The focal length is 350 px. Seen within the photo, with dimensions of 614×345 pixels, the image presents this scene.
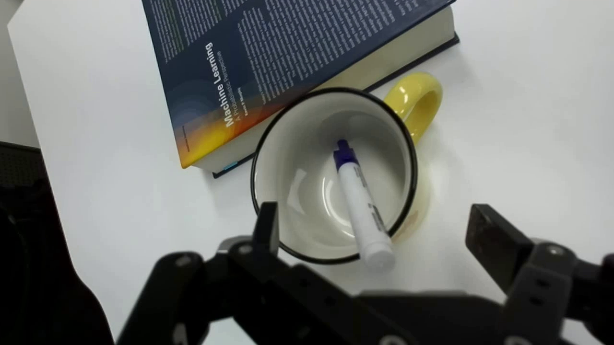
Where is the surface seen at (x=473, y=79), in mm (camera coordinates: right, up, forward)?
(114, 66, 244)

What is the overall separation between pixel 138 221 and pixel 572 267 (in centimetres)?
37.6

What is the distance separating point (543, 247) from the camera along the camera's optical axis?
11.6 cm

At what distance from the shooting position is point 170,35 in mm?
331

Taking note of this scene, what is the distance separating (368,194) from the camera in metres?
0.192

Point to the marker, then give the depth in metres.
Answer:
[361,201], 0.183 metres

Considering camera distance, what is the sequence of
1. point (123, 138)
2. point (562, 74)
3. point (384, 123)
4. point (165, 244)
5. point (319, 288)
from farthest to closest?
point (123, 138)
point (165, 244)
point (562, 74)
point (384, 123)
point (319, 288)

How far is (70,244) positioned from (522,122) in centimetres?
48.2

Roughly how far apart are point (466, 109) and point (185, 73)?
0.234m

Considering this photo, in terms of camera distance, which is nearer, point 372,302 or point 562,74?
point 372,302

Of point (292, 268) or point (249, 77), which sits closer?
point (292, 268)

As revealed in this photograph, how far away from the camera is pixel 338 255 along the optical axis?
18.5cm

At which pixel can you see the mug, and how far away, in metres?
(307, 184), 0.250 metres

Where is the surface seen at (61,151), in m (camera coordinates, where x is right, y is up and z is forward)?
(-0.326, 0.030, 0.464)

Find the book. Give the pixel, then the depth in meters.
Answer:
(297, 50), 0.262 meters

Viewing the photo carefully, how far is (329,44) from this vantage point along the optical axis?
249mm

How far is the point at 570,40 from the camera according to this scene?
22.1 cm

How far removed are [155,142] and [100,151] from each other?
9.5 centimetres

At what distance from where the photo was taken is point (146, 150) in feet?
1.274

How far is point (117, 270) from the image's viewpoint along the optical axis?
38.0 centimetres
